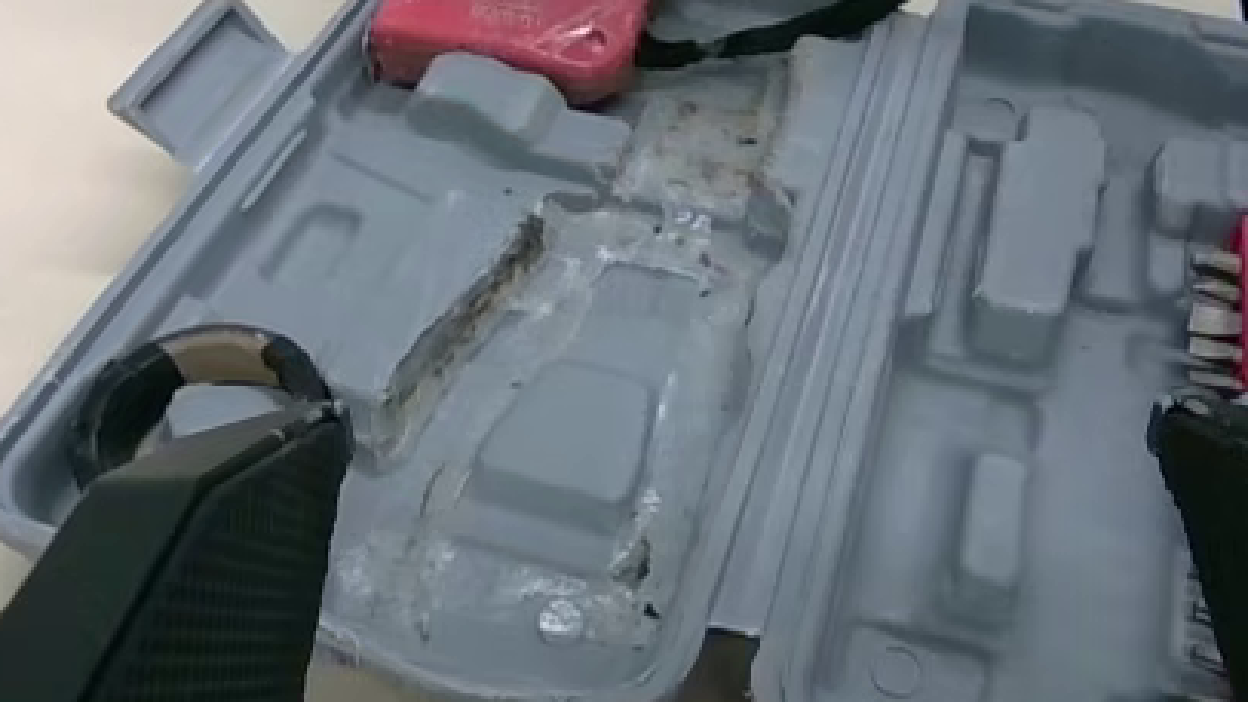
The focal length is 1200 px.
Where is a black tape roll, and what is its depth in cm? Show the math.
Position in the image: (136, 384)
Endpoints: (69, 429), (298, 349)
Apparent size = √((298 − 69)² + (429 − 349)²) = 243 px
True size ≈ 3.8 cm
Distance from the camera = focal length × true size ÷ apparent size = 1200 × 3.8 ÷ 243 = 18.8 cm
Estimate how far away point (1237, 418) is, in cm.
9.4
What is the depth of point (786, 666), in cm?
16.5
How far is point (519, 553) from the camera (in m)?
0.19
